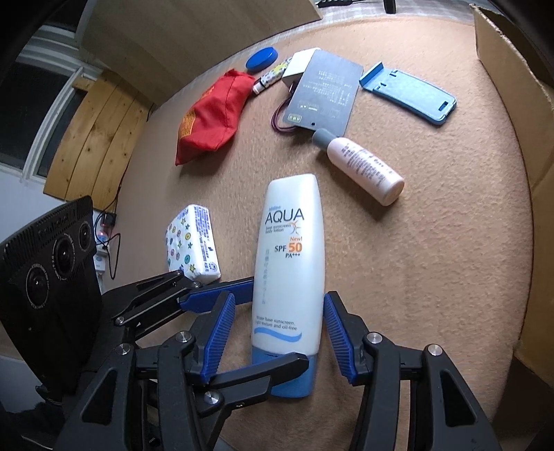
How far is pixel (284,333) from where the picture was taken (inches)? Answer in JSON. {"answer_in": 4.3}
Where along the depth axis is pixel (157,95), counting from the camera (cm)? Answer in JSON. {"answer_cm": 45.5}
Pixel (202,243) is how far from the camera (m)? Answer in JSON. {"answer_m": 0.180}
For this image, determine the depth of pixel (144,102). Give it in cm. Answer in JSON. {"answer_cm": 49.9}
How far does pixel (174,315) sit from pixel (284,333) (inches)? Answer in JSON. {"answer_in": 3.1}
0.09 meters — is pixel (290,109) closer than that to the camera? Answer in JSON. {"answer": false}
